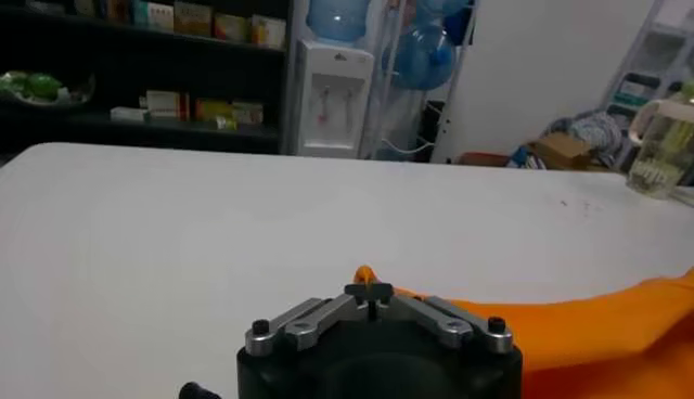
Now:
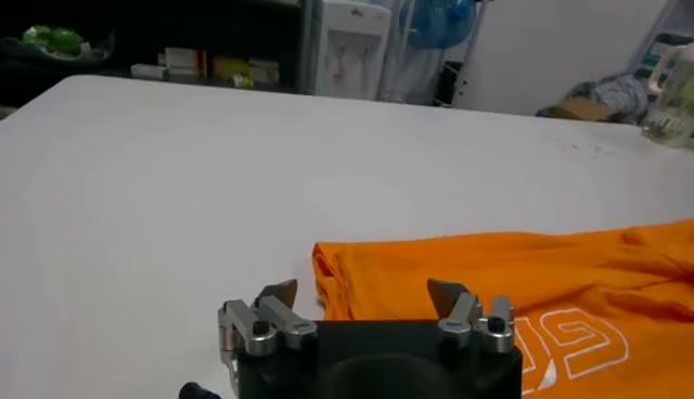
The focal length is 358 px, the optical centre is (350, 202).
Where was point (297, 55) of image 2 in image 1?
[281, 97]
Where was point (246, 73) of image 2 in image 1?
[229, 115]
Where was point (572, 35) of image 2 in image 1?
[547, 75]
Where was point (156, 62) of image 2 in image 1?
[137, 104]
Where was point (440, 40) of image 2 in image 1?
[422, 82]
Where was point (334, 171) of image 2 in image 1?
[319, 253]
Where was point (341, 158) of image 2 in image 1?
[326, 235]
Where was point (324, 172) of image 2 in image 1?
[308, 255]
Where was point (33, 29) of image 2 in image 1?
[8, 75]
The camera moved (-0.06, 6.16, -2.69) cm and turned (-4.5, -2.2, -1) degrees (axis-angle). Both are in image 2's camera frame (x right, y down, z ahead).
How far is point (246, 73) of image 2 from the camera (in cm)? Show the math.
Match in image 1: (229, 115)
Lens distortion: small
Without the rotation = (229, 115) rotated by (4.5, 2.2, 1) degrees = (243, 84)
Parallax in y = 84 − 73 = 11 px
Pixels from centre = 84 − 202 = -118 px
Depth = (focal length × move down − pixels from centre × move ahead) / parallax = (358 × 6.16 − (-118) × (-2.69)) / 11 = (2205.28 − 317.42) / 11 = 1887.86 / 11 = 171.6 cm
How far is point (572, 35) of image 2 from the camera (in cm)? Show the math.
Match in image 1: (547, 75)
Lens distortion: small
Without the rotation = (547, 75) rotated by (4.5, 2.2, 1) degrees = (575, 43)
Parallax in y = 43 − 35 = 8 px, too small to triangulate
Depth ≈ 209.9 cm
